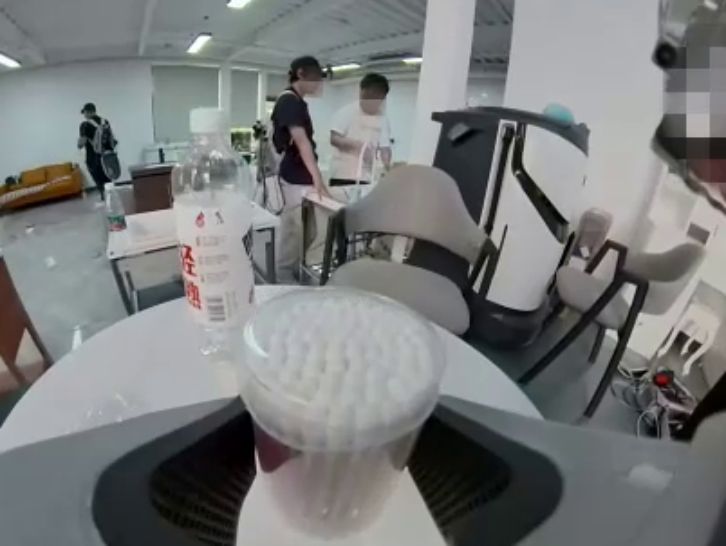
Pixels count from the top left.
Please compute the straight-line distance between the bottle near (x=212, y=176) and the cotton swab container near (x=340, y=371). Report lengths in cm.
16.8 centimetres
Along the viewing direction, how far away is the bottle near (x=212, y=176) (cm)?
18.3 centimetres
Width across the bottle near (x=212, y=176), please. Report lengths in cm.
5.5 centimetres
